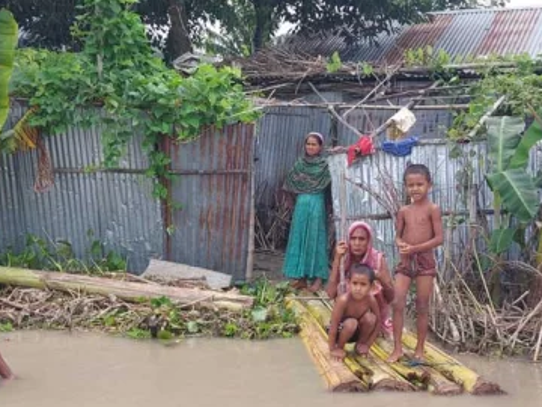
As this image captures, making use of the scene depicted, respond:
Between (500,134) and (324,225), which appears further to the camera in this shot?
(324,225)

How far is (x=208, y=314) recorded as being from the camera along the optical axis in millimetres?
8423

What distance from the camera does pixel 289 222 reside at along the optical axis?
12489 mm

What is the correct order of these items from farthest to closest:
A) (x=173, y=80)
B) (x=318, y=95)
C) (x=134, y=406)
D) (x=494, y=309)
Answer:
(x=318, y=95)
(x=173, y=80)
(x=494, y=309)
(x=134, y=406)

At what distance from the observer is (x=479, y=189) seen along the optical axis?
347 inches

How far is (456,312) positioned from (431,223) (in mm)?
1262

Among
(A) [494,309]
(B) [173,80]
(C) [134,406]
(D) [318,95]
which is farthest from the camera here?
(D) [318,95]

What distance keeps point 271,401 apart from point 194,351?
1.69 meters

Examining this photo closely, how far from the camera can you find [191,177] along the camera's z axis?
9.90 m

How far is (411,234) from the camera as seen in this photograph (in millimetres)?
7084

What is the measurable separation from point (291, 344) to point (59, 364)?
200 centimetres

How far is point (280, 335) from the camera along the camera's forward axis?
819 cm

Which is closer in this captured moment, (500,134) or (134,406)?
(134,406)

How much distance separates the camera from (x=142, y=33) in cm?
984

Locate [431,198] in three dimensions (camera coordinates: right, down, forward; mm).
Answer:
(1588, -51, 9051)

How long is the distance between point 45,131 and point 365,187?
3505 mm

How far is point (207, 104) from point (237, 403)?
4276 mm

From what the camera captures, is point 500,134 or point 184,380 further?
point 500,134

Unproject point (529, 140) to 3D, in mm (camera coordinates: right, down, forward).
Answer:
(2263, -547, 8021)

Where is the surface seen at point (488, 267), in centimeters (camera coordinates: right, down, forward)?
(198, 58, 832)

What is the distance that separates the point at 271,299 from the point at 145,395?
2962mm

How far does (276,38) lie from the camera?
18271 mm

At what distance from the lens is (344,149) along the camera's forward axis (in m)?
9.70
